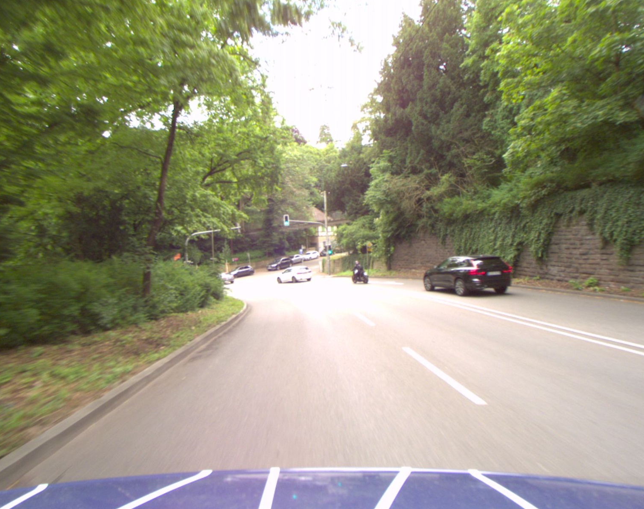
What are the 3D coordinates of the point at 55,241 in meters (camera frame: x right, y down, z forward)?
(-10.62, -0.53, 14.25)

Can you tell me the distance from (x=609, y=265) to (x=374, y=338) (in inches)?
419

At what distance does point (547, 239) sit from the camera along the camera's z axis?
58.9 ft

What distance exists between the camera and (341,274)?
1455 inches

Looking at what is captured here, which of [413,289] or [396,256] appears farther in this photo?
[396,256]

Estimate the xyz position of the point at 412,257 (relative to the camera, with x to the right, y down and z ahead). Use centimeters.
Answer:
(653, 30, 3028)

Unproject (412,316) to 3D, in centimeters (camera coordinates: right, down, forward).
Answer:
(273, 198, 1251)

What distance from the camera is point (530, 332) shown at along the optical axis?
31.0ft

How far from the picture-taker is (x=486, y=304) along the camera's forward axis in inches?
580

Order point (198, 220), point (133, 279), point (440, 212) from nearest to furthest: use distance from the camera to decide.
point (133, 279), point (198, 220), point (440, 212)

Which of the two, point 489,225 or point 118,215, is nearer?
point 118,215

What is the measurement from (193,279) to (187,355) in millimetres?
7272

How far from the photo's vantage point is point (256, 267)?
6189 cm

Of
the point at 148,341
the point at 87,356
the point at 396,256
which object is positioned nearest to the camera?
the point at 87,356

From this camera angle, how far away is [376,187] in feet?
96.3

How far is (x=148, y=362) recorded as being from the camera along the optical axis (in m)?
6.63

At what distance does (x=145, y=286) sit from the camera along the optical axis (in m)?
10.5

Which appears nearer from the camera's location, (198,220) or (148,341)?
(148,341)

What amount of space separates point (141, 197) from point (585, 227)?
682 inches

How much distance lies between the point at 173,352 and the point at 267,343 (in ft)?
7.29

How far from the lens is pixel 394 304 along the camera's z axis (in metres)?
15.9

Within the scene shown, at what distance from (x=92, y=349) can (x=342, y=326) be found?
6558mm

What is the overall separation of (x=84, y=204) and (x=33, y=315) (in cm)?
969
